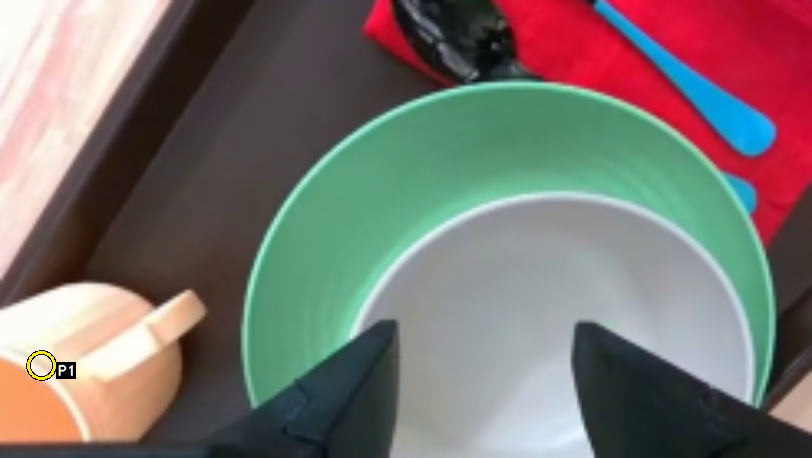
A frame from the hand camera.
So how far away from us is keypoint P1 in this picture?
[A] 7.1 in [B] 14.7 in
A
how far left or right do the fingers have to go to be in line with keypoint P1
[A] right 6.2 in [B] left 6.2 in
B
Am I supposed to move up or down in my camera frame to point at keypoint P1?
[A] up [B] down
B
